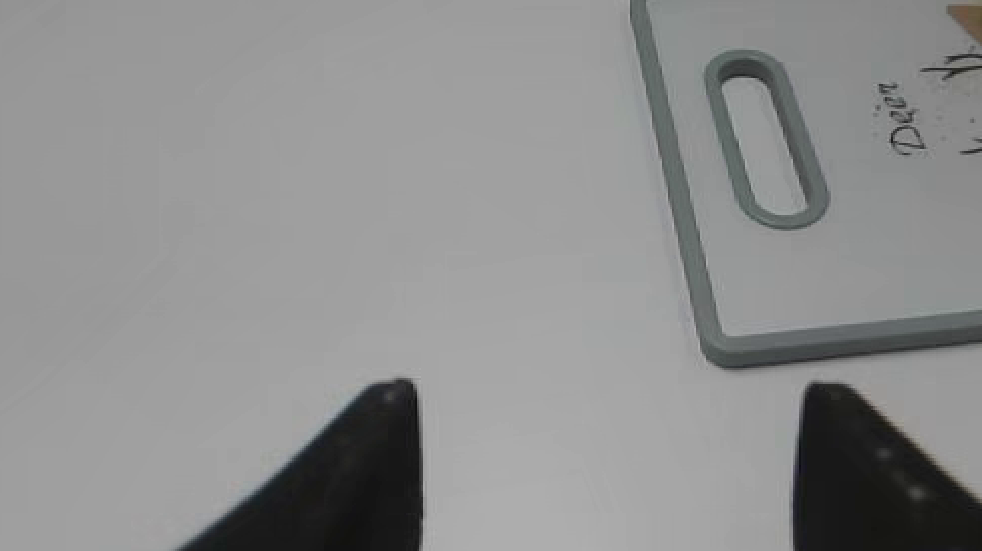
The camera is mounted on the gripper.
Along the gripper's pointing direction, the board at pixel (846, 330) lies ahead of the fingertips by 242mm.
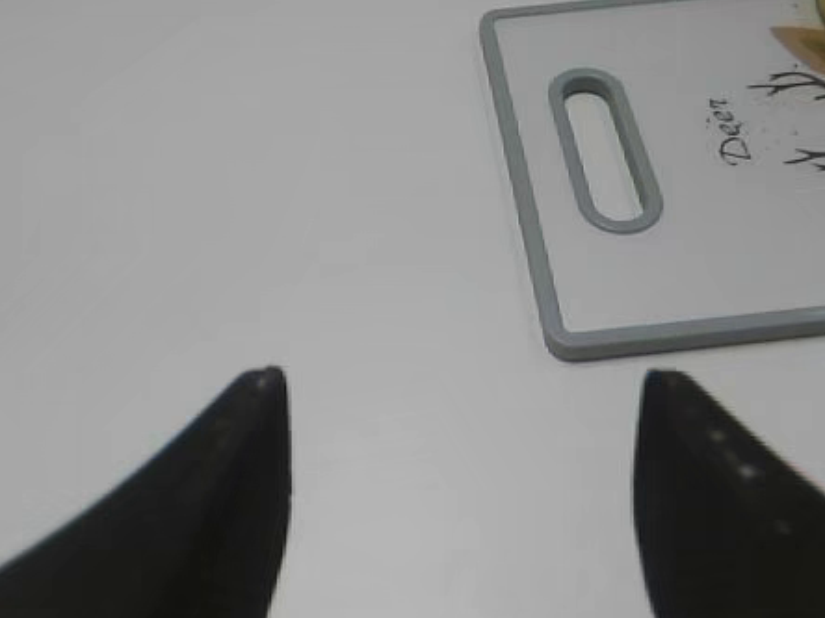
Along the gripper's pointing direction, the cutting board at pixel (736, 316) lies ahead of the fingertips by 245mm.
